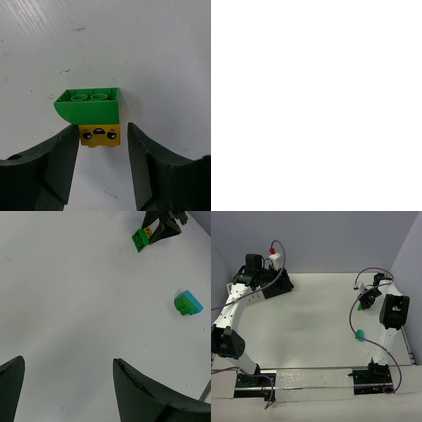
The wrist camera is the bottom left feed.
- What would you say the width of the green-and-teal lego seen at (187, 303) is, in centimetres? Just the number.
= 6.5
